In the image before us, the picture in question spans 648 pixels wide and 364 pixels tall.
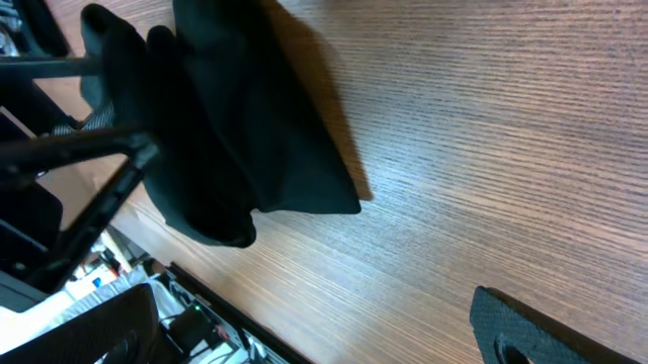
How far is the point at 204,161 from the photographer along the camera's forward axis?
207mm

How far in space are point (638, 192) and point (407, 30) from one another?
0.111 m

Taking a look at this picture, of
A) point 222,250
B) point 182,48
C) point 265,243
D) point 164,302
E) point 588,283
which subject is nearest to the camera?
point 588,283

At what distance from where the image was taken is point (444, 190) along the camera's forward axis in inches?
6.99

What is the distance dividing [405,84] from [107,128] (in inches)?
5.18

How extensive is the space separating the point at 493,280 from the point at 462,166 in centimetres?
7.5

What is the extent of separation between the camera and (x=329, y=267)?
0.964 ft

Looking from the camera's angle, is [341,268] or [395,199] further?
[341,268]

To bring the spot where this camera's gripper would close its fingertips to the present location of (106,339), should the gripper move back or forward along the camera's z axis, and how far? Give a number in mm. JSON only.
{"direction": "back", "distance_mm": 23}

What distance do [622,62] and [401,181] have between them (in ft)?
0.352

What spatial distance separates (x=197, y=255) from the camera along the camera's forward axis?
20.94 inches

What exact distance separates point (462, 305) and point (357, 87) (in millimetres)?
156

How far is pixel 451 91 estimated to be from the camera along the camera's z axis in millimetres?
148

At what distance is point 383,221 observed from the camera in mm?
220

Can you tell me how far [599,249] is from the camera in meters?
0.143

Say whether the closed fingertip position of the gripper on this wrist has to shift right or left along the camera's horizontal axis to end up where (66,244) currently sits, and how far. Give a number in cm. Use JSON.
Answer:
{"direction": "left", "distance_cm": 10.5}

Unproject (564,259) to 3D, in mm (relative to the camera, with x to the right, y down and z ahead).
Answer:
(116, 37, 155)

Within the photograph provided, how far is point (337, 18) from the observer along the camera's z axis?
164 millimetres

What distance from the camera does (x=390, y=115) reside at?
174 millimetres

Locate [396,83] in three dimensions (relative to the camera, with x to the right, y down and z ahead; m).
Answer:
(0.037, -0.049, 0.162)

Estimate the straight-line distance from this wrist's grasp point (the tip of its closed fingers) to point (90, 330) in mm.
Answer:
55

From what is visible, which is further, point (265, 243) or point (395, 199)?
point (265, 243)

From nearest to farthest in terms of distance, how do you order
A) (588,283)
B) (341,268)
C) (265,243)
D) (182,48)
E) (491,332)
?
(491,332) < (588,283) < (182,48) < (341,268) < (265,243)

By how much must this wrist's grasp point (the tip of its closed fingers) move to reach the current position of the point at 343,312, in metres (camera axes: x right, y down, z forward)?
(0.023, 0.095, 0.227)

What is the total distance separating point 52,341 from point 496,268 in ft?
0.632

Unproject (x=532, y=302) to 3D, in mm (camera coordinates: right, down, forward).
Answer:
(116, 67, 179)

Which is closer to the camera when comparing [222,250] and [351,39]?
[351,39]
